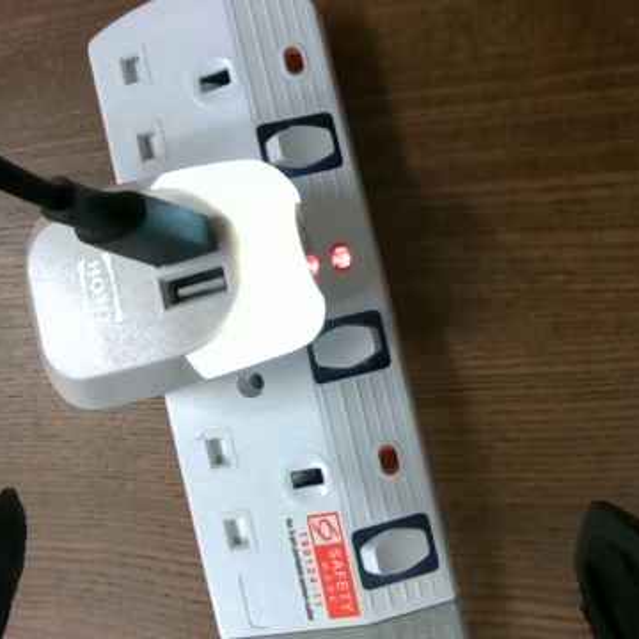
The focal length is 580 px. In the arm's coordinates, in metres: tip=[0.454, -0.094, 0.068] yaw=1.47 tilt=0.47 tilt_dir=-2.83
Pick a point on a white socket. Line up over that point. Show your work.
White socket: at (279, 515)
Spot straight below the gripper: (344, 453)
Error right in the picture ~ -0.017 m
Error up in the picture ~ -0.017 m
Picture right, in the arm's axes = (cos(yaw), sin(yaw)) = (cos(1.47), sin(1.47)) = (0.101, 0.995)
Picture up, in the arm's axes = (-sin(yaw), cos(yaw)) = (-0.995, 0.101)
Move = error right * picture right + error up * picture up = -0.017 * (0.101, 0.995) + (-0.017) * (-0.995, 0.101) = (0.015, -0.019) m
Goal = tip + move = (0.454, -0.094) + (0.015, -0.019) = (0.469, -0.113) m
Length of the move = sqrt(0.015**2 + (-0.019)**2) = 0.024 m
Lined up to begin with (within 0.02 m)? 0.024 >= 0.02, so no
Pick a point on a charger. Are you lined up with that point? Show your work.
Charger: at (157, 291)
Spot straight below the gripper: (344, 453)
Error right in the picture ~ -0.035 m
Error up in the picture ~ 0.041 m
Picture right, in the arm's axes = (cos(yaw), sin(yaw)) = (cos(1.47), sin(1.47)) = (0.101, 0.995)
Picture up, in the arm's axes = (-sin(yaw), cos(yaw)) = (-0.995, 0.101)
Move = error right * picture right + error up * picture up = -0.035 * (0.101, 0.995) + 0.041 * (-0.995, 0.101) = (-0.044, -0.031) m
Goal = tip + move = (0.454, -0.094) + (-0.044, -0.031) = (0.410, -0.125) m
Length of the move = sqrt((-0.044)**2 + (-0.031)**2) = 0.054 m
Lined up (within 0.02 m)? 0.054 >= 0.02, so no
